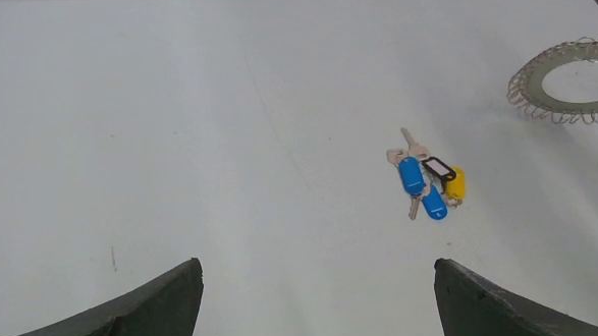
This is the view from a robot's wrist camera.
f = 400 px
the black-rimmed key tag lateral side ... right
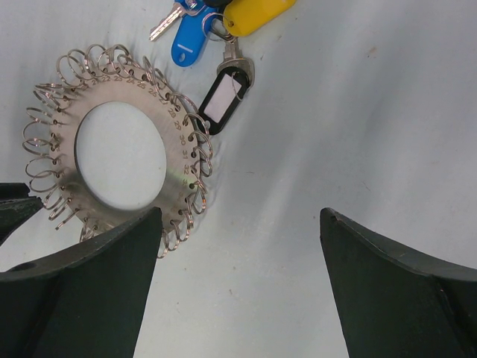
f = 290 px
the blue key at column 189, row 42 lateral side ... left
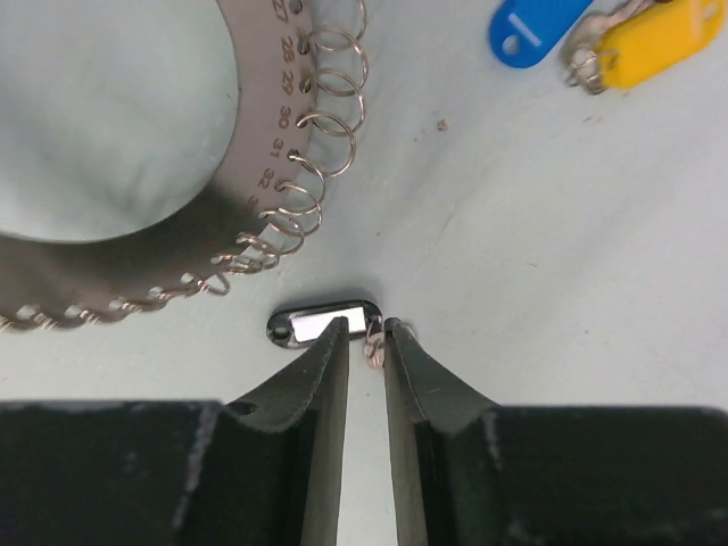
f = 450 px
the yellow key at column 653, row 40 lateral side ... right
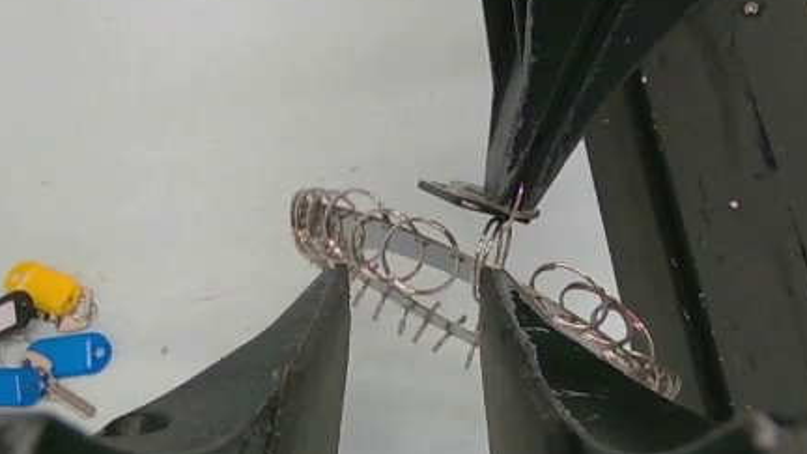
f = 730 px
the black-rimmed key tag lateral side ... left
